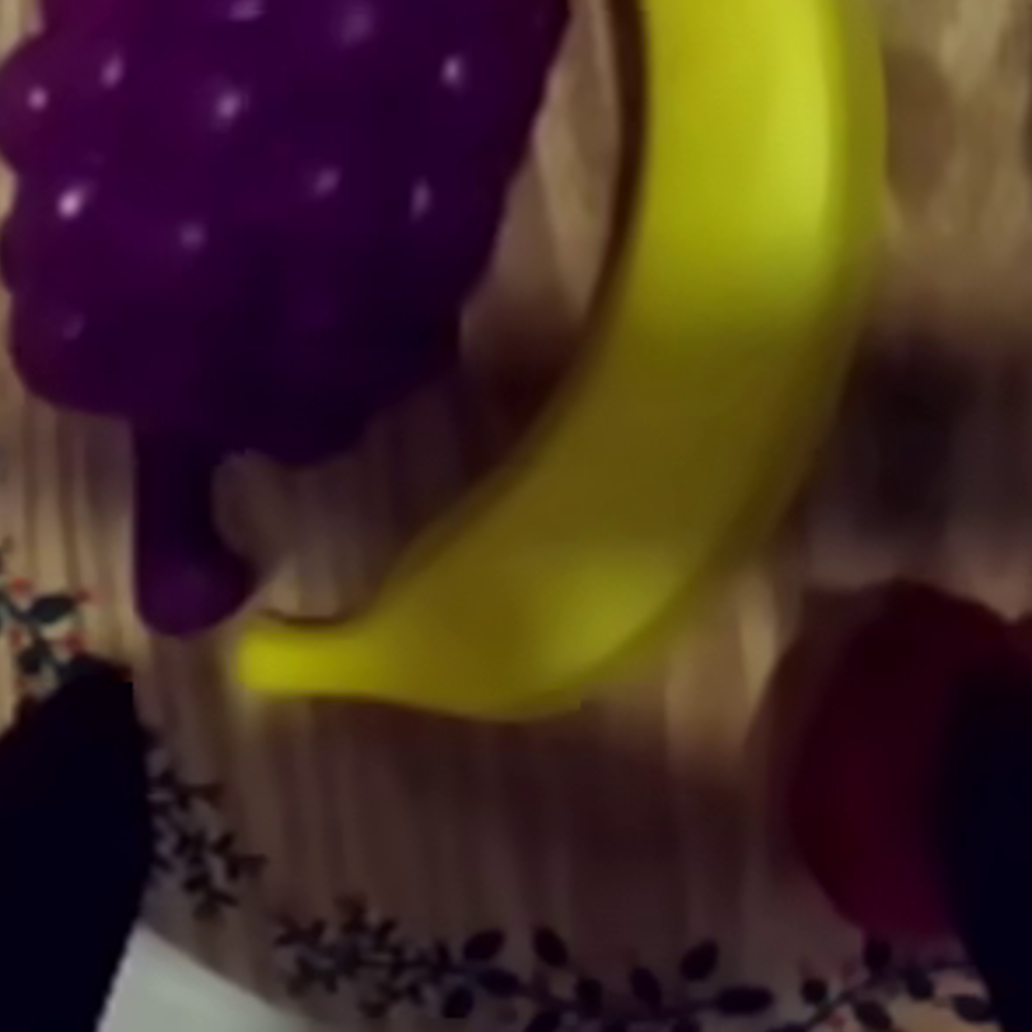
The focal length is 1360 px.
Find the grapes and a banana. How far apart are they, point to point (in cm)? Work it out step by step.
Grapes: at (278, 117), depth ≈ 15.4 cm
Banana: at (718, 313), depth ≈ 17.1 cm
Difference in the image plane ≈ 5.8 cm
Depth difference = 17.1 − 15.4 = 1.7 cm
Distance = √(difference in the image plane² + depth difference²) = √(5.8² + 1.7²) = 6.0 cm
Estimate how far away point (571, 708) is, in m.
0.213
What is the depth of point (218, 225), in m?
0.157
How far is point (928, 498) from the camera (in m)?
0.203
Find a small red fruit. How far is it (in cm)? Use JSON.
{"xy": [869, 753], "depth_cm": 17.4}
